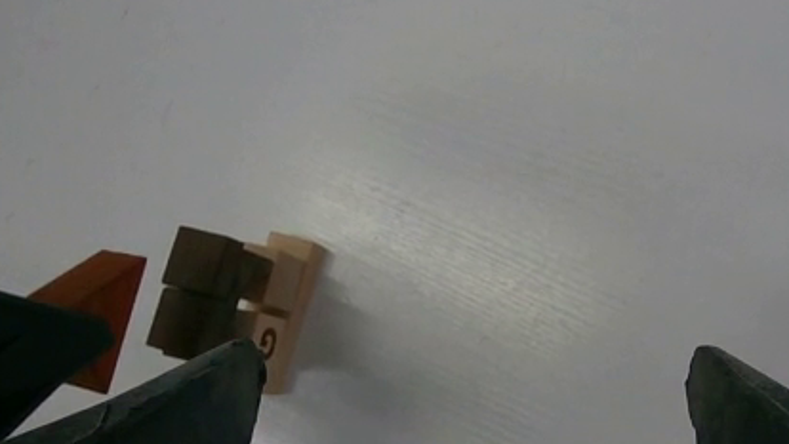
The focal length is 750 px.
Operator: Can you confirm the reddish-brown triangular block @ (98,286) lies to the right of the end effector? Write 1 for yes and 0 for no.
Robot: 0
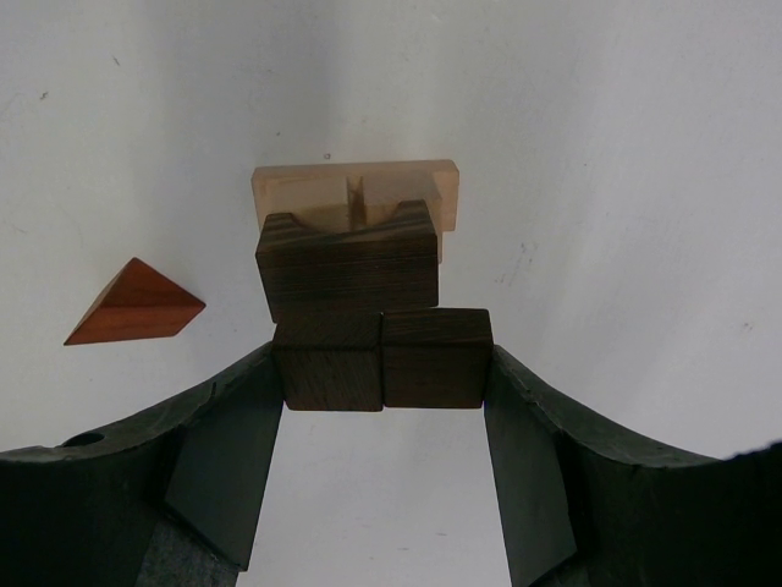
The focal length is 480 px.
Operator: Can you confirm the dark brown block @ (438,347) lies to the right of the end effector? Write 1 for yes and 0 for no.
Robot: 1
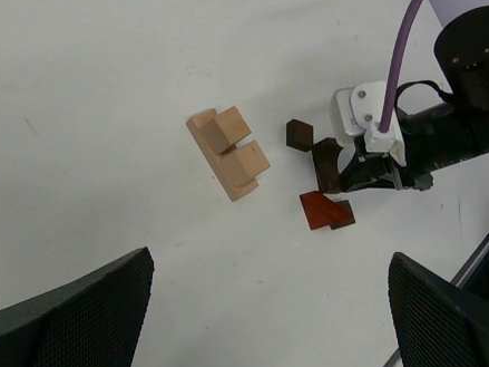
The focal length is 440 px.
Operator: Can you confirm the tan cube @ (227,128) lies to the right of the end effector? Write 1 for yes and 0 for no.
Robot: 0
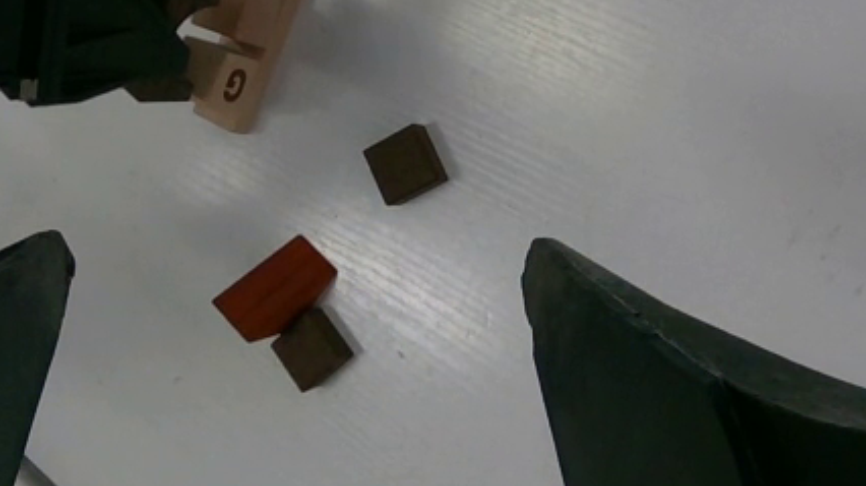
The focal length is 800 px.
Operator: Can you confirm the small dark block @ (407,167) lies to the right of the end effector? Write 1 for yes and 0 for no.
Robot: 1
